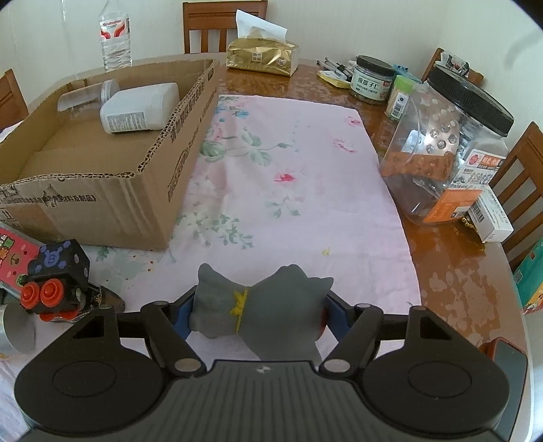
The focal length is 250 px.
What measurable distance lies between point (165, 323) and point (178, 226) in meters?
0.132

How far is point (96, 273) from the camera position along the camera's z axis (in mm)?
166

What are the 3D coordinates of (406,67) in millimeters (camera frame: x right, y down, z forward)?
(789, -913, 1002)

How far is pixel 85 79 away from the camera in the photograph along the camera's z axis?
0.257m

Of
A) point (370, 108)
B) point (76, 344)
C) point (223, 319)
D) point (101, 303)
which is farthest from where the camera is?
point (370, 108)

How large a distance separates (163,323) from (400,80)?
1.434 ft

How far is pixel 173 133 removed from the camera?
6.29 inches

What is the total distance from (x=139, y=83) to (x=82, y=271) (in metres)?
0.278

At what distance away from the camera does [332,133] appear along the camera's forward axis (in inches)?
11.77

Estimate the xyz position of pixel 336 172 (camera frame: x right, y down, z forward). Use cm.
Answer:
(7.7, -6.4, 25.3)

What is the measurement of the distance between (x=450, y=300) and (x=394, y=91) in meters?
0.333

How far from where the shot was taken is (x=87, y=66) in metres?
0.955

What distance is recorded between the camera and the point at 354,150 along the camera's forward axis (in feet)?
0.921

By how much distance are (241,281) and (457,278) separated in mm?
203

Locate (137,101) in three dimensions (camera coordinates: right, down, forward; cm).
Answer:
(-13.9, -14.5, 22.9)

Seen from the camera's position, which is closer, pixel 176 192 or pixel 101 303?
pixel 101 303

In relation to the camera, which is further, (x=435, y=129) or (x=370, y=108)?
(x=370, y=108)

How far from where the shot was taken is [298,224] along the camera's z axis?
20.8 cm

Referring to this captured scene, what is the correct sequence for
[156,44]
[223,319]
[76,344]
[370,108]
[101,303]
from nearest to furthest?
[76,344], [223,319], [101,303], [370,108], [156,44]

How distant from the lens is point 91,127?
0.268m

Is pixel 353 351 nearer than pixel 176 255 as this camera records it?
Yes

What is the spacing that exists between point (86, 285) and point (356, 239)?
0.701 ft

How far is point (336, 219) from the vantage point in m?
0.214
